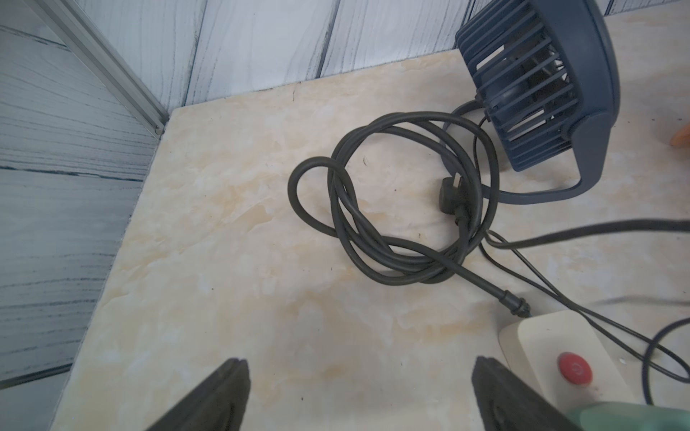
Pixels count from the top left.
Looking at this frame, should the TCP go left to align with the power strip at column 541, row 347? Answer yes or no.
no
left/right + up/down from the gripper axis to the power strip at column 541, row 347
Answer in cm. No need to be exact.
right by 12 cm, down by 4 cm
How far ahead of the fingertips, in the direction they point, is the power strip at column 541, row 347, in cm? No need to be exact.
around 4 cm
